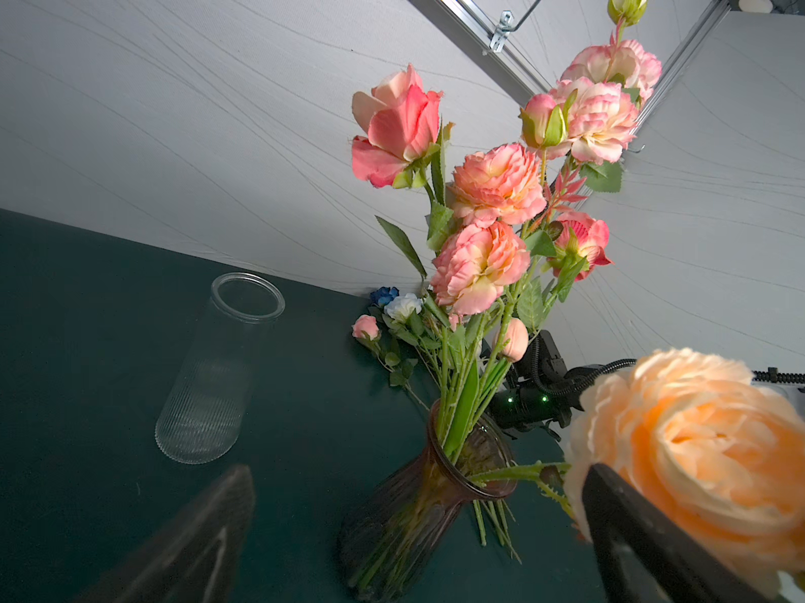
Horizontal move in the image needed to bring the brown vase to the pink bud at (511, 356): right.
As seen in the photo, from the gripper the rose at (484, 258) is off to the right.
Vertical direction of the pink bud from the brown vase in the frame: up
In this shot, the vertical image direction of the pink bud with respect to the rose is down.
